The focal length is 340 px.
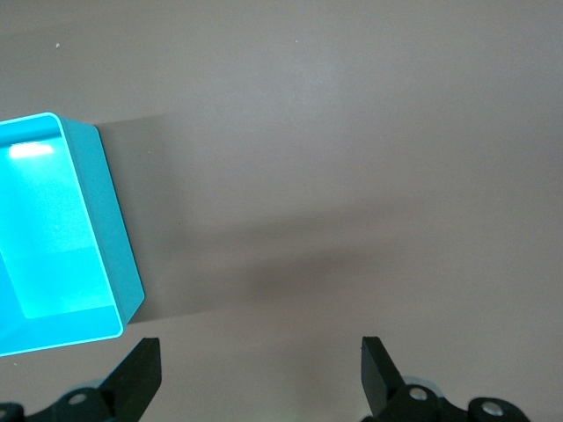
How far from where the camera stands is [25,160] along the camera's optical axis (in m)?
0.539

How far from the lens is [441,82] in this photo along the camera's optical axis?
506mm

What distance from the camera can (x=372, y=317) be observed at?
590 millimetres

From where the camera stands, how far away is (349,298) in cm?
58.2

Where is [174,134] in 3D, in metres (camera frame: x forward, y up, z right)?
(0.528, 0.126, -0.170)

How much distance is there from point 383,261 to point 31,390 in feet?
2.262

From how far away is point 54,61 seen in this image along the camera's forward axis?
0.508m

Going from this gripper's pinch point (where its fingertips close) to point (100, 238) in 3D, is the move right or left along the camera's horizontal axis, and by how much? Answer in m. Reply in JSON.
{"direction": "left", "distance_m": 0.246}

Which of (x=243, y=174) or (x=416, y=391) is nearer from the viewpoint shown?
(x=416, y=391)

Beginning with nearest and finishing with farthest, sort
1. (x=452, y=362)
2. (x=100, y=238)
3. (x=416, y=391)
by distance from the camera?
(x=416, y=391) → (x=100, y=238) → (x=452, y=362)

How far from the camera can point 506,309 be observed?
1.909 ft

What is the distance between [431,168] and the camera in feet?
1.749

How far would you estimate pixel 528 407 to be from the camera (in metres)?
0.623

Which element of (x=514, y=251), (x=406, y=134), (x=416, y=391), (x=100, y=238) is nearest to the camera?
(x=416, y=391)

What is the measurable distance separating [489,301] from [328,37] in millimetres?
507

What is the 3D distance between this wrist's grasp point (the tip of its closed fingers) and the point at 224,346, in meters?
0.485

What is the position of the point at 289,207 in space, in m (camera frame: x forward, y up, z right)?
(0.550, 0.013, 0.009)

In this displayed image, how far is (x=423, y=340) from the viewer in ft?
1.959

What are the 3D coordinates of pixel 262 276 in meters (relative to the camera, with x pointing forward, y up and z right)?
(0.577, -0.104, -0.037)

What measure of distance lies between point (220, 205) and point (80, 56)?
30.4 centimetres

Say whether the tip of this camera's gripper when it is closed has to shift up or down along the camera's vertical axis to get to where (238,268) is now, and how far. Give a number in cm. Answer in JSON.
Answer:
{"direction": "down", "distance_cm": 2.8}

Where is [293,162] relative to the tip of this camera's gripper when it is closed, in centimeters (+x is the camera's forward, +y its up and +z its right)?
(37.0, 14.5, 2.5)

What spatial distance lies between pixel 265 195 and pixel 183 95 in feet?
0.646

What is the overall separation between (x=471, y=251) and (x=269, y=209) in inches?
13.45

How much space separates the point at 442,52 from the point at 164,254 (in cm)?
53.7

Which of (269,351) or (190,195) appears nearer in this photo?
(190,195)

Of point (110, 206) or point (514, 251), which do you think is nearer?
point (110, 206)
